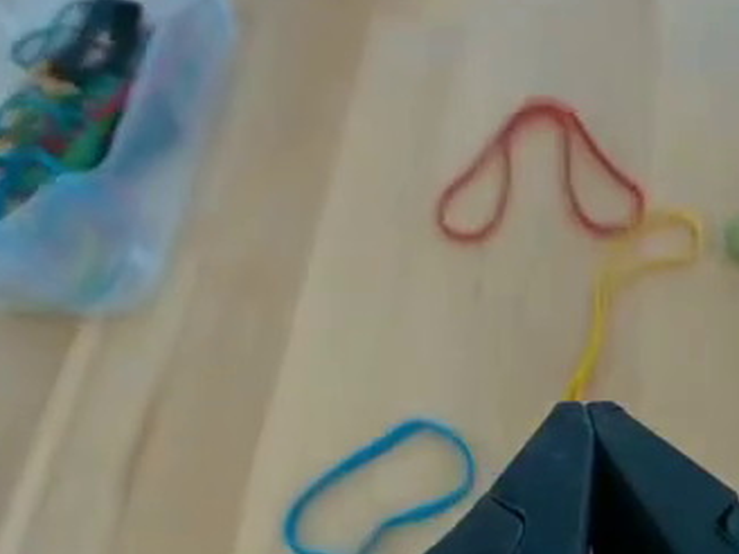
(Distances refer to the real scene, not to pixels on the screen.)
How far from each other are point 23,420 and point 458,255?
0.615ft

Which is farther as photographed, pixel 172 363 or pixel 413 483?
pixel 172 363

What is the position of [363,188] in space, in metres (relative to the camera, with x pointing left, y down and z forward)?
(0.001, -0.039, 0.330)

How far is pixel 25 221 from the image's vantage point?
0.867ft

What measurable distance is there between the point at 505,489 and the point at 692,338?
215 millimetres

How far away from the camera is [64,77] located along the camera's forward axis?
373 mm

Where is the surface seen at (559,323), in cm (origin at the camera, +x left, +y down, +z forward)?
(-7.4, 1.8, 27.6)

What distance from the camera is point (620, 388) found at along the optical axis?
0.846 ft

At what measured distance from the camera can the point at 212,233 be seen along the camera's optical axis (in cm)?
33.9

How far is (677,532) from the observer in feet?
0.201

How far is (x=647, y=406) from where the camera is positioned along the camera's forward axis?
25.2 cm

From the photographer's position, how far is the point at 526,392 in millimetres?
267

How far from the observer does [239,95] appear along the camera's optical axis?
37.4cm

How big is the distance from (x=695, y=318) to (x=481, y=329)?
8.3cm

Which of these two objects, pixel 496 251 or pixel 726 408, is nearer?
pixel 726 408

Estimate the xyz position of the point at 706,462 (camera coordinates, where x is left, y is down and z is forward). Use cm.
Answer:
(-11.7, 6.5, 23.7)

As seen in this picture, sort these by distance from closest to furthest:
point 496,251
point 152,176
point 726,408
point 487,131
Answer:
1. point 726,408
2. point 496,251
3. point 487,131
4. point 152,176

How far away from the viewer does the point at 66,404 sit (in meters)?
0.316

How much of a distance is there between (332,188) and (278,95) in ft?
0.213

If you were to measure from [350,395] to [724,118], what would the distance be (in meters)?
0.199

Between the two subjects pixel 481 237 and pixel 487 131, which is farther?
pixel 487 131

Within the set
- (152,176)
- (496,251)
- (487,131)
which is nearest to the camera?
(496,251)

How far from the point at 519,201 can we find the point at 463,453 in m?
0.110
